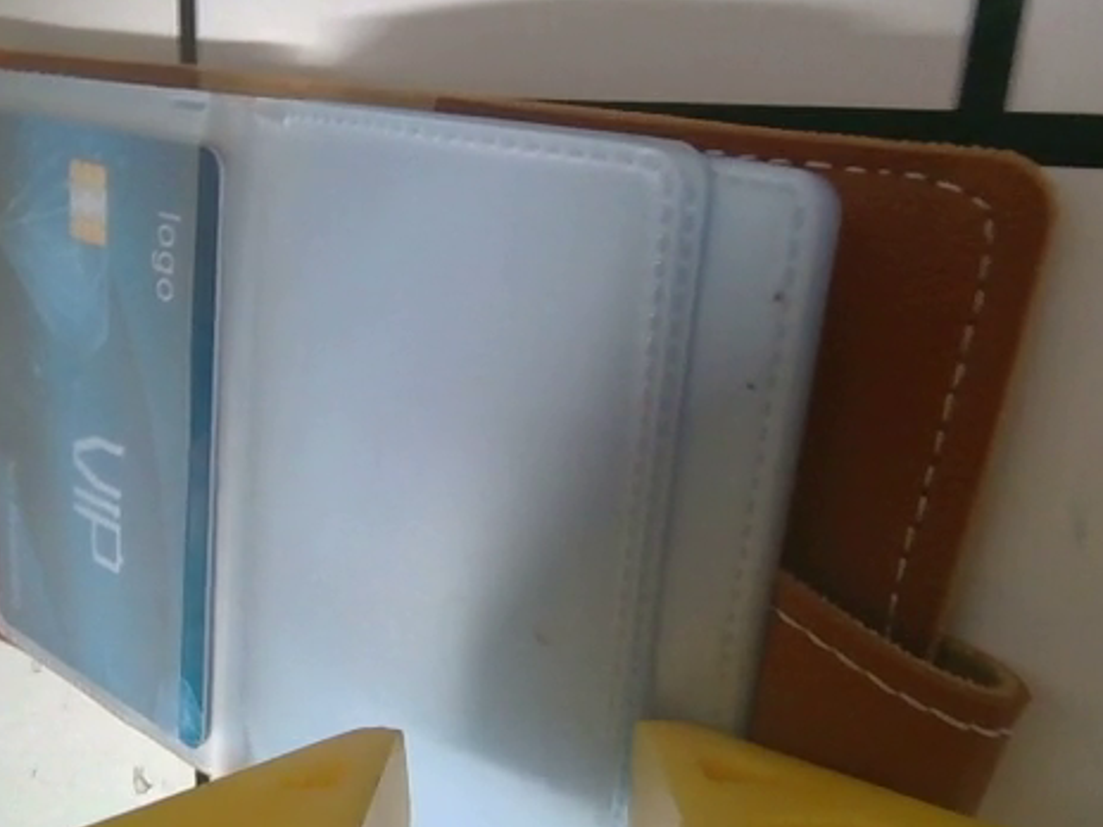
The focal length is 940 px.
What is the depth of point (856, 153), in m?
0.076
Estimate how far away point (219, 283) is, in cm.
11.1
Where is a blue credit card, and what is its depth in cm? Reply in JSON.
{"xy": [101, 219], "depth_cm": 12.4}
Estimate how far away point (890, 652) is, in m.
0.077
